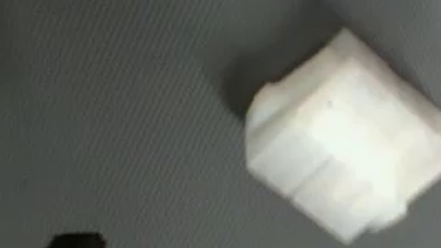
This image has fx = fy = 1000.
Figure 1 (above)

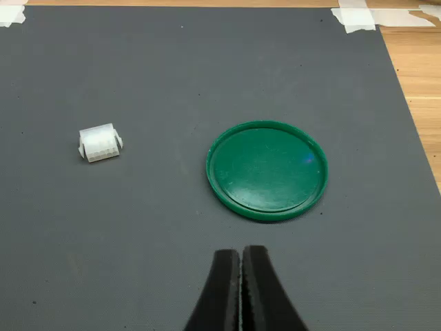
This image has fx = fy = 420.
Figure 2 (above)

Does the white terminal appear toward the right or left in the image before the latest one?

right

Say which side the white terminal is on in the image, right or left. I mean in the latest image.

left

